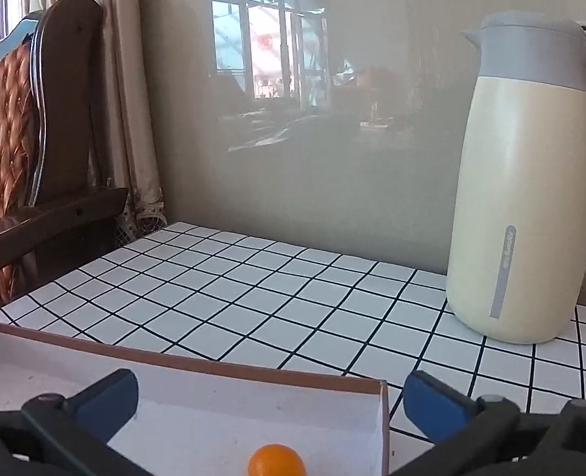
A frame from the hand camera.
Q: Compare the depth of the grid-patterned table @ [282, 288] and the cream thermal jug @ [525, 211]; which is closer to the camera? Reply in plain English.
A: The cream thermal jug is in front.
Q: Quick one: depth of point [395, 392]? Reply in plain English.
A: About 27.4 centimetres from the camera.
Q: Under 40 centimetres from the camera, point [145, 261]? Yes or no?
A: No.
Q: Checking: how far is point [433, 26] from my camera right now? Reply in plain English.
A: 39.2 centimetres or so.
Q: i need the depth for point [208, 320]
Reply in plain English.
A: It's 37.3 centimetres away.
